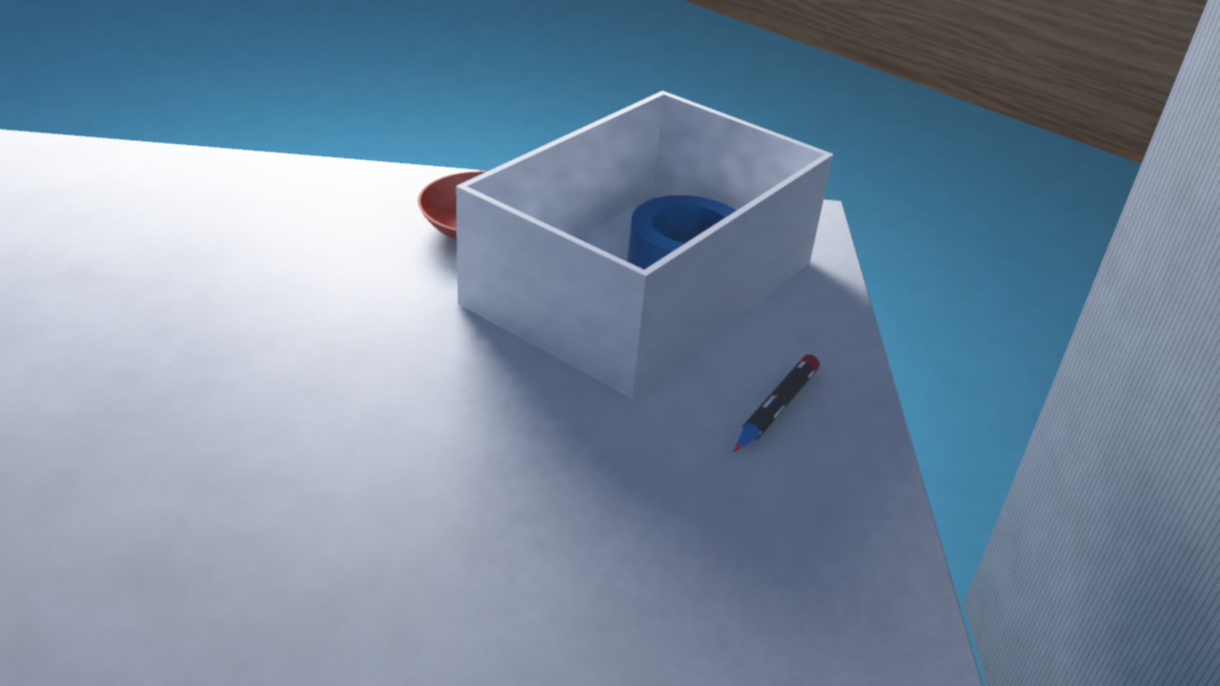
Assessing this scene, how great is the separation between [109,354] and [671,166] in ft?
1.88

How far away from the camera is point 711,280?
90.7 cm

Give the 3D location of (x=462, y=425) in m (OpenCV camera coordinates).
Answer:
(-0.115, 0.065, 0.836)

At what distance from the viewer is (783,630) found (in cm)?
69.6

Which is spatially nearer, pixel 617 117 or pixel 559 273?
pixel 559 273

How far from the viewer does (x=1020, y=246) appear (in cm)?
249.2

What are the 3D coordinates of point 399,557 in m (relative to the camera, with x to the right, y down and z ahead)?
(-0.142, 0.145, 0.721)

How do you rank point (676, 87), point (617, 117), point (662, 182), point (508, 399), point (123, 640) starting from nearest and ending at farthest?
point (123, 640) < point (508, 399) < point (617, 117) < point (662, 182) < point (676, 87)

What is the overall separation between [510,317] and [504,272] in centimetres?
4.4

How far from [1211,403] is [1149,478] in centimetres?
12.9

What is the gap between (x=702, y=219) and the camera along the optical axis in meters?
1.06

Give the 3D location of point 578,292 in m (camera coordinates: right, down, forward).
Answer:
(-0.026, -0.041, 0.864)

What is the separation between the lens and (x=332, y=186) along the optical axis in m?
1.13

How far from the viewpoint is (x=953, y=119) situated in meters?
3.07

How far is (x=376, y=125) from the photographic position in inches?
108.55

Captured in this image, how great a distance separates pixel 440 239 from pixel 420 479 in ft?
1.13

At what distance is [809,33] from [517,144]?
1255mm

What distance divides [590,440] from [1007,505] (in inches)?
33.34

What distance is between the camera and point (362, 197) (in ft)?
3.66

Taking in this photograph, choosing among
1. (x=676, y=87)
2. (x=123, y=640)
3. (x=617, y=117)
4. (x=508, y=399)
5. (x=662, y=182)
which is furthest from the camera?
(x=676, y=87)

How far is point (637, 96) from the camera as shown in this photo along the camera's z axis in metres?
3.04

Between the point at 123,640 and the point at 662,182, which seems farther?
the point at 662,182

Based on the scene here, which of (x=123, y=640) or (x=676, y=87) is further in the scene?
(x=676, y=87)
